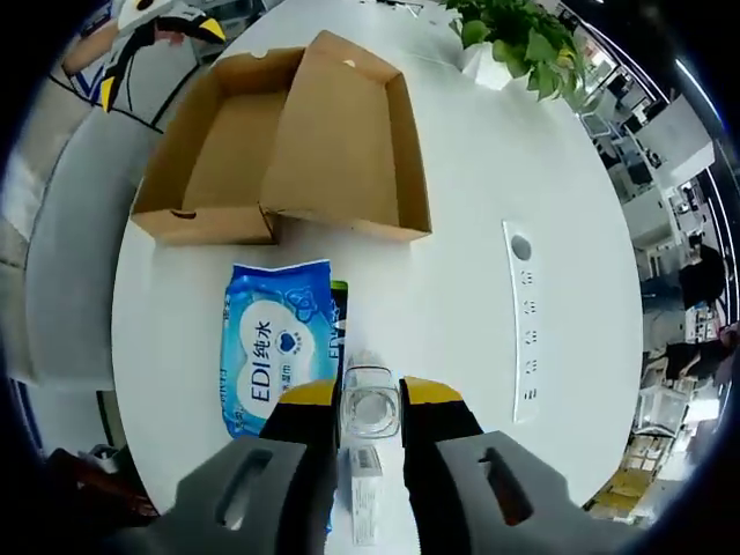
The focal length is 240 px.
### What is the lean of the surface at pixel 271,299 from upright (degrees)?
87

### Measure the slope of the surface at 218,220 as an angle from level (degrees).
89

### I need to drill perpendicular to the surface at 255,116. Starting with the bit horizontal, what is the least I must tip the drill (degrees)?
89

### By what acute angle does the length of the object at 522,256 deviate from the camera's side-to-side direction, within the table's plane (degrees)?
90

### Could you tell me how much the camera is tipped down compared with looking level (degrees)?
75

